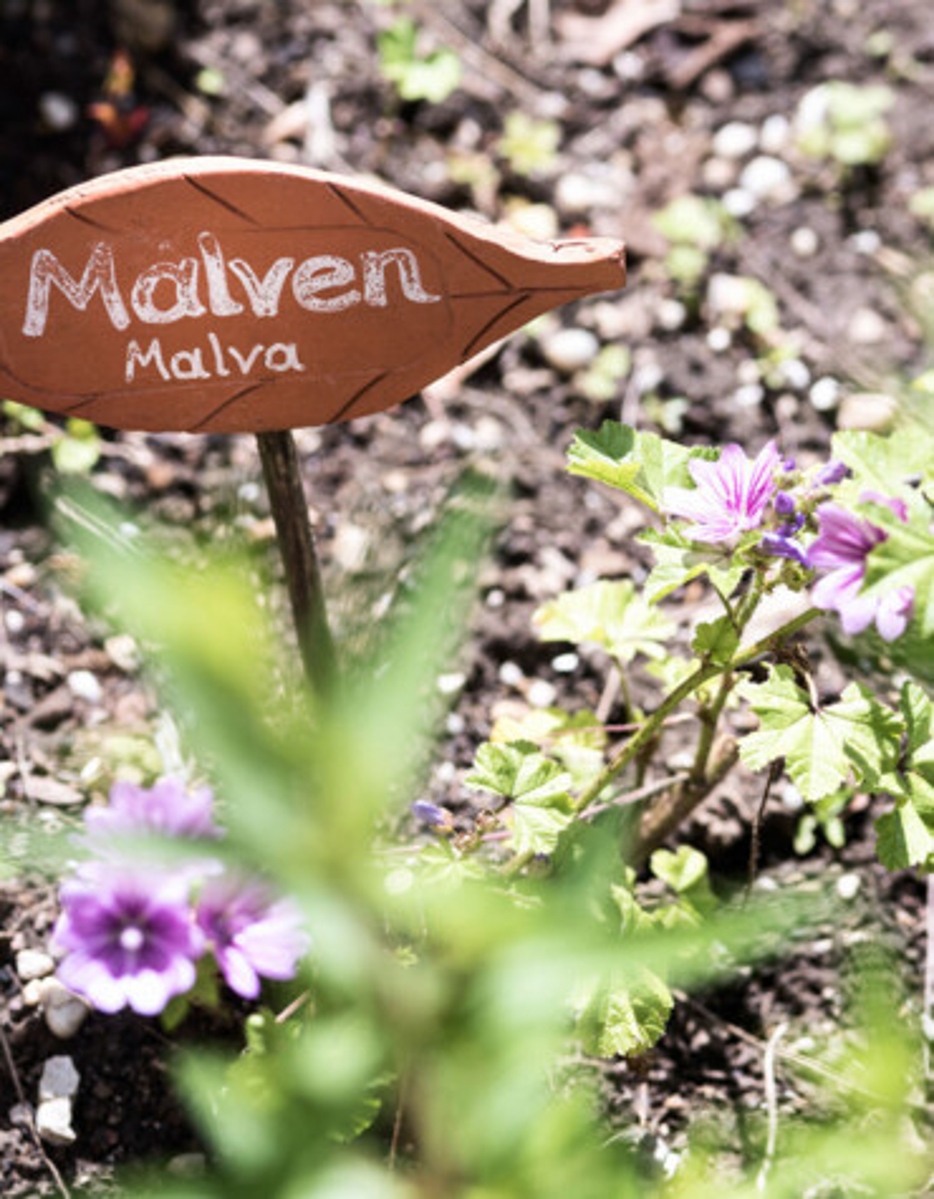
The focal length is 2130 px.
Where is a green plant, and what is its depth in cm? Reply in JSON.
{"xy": [417, 64], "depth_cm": 94.9}
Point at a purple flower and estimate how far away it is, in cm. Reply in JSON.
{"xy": [127, 940], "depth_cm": 53.7}
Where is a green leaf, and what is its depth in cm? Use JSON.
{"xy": [816, 735], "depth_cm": 56.5}
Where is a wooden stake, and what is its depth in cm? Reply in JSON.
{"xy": [299, 559], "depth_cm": 63.4}
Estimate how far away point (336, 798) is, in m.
0.355
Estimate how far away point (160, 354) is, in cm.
58.2
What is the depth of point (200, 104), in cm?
96.9
